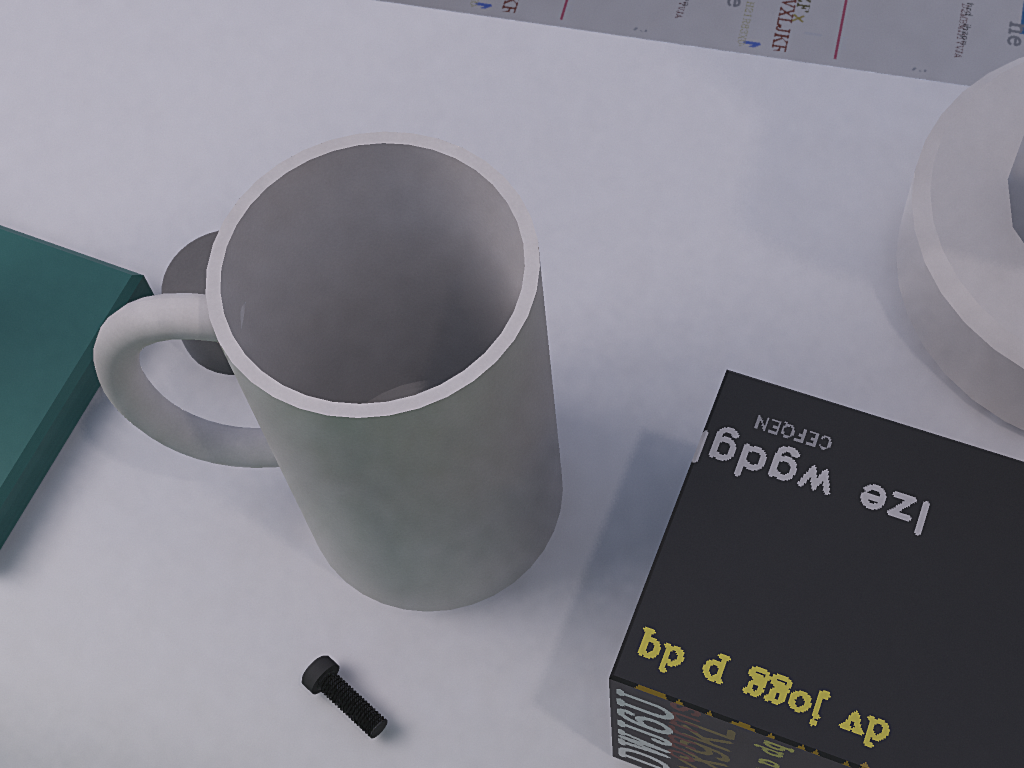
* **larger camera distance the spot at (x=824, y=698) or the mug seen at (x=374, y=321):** the mug seen at (x=374, y=321)
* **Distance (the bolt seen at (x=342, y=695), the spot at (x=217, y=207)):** 6.2 inches
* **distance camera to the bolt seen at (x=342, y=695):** 14.6 inches
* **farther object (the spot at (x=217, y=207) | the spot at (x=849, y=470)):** the spot at (x=217, y=207)
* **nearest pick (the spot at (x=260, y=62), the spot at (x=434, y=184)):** the spot at (x=434, y=184)
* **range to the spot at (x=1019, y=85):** 16.0 inches
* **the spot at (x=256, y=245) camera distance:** 12.8 inches
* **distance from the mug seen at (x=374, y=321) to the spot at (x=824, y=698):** 5.7 inches
